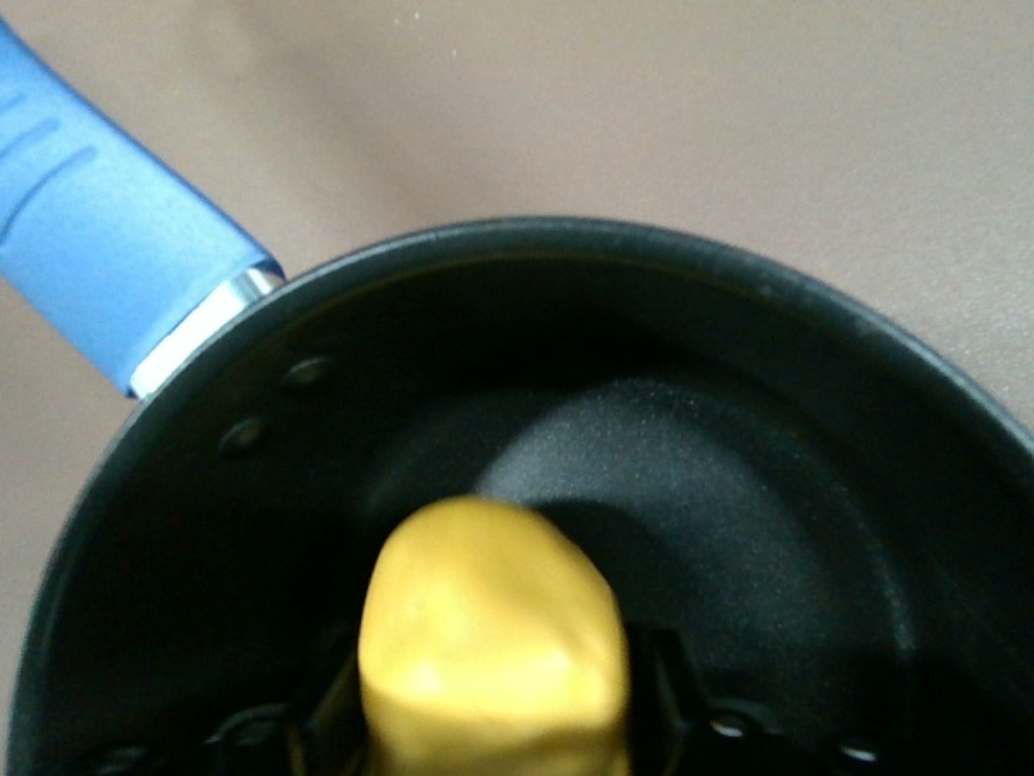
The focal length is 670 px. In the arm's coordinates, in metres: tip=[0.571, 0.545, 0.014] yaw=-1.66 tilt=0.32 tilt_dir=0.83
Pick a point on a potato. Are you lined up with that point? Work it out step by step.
Potato: at (491, 663)
Spot straight below the gripper: (511, 658)
Gap right in the picture ≈ 0.011 m (measured parallel to the ground, though from here the point appears left of the landing spot)
Gap up in the picture ≈ 0.012 m
Picture right, in the arm's axes = (cos(yaw), sin(yaw)) = (cos(-1.66), sin(-1.66)) = (-0.089, -0.996)
Picture up, in the arm's axes = (-sin(yaw), cos(yaw)) = (0.996, -0.089)
Move = gap right * picture right + gap up * picture up = 0.011 * (-0.089, -0.996) + 0.012 * (0.996, -0.089) = (0.011, -0.012) m
Goal = tip + move = (0.571, 0.545) + (0.011, -0.012) = (0.582, 0.533) m
Length of the move = sqrt(0.011^2 + (-0.012)^2) = 0.016 m
Lined up (within 0.02 m)? 0.016 < 0.02, so yes
